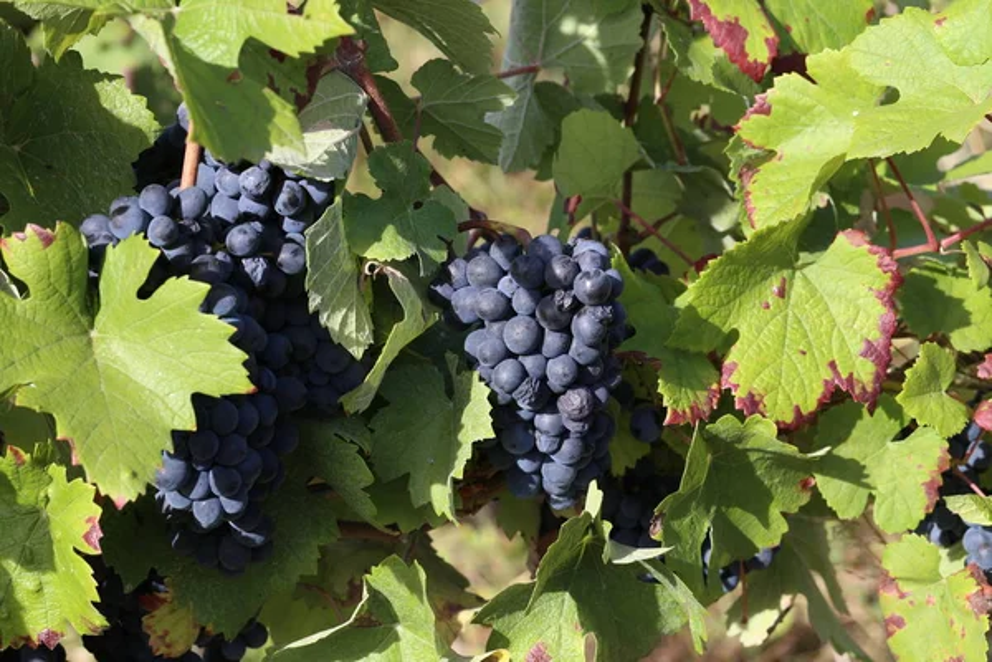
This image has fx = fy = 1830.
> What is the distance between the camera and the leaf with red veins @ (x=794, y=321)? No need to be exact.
75 cm
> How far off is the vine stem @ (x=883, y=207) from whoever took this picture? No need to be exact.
82 cm
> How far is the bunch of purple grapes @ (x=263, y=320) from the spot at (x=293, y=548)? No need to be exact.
10 cm
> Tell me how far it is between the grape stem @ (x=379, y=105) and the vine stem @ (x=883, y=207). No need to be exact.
24 cm
